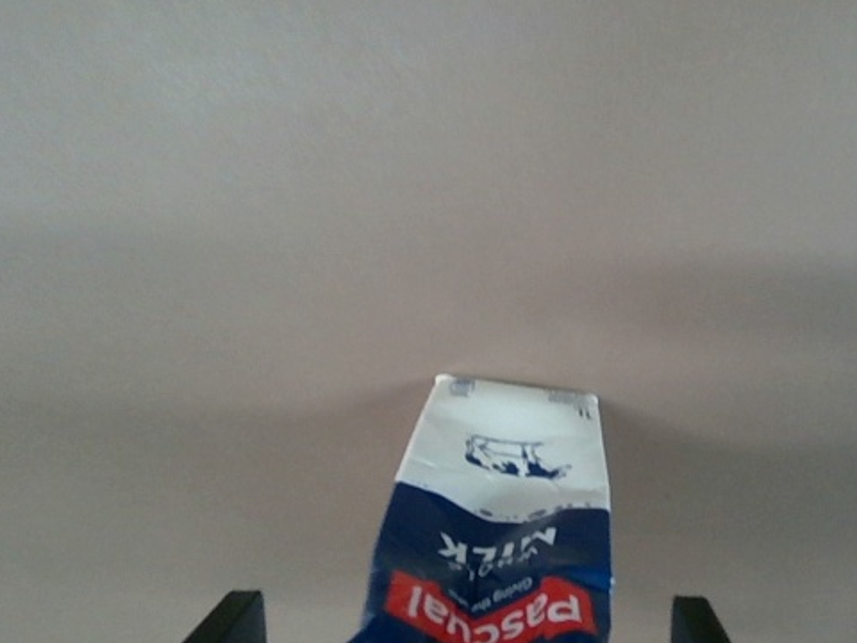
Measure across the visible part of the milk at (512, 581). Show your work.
Actual size ≈ 6.2 cm
Edge pixels: (370, 581), (613, 581)
Size in pixels = 613 - 370 = 243 px
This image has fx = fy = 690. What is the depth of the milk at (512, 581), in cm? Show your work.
Depth = focal length · actual size / size in pixels = 690 · 6.2 / 243 = 17.6 cm
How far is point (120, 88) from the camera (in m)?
0.289
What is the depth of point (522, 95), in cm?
28.3
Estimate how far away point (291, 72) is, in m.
0.284
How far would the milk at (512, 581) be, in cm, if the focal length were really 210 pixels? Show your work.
Depth = focal length · actual size / size in pixels = 210 · 6.2 / 243 = 5.4 cm
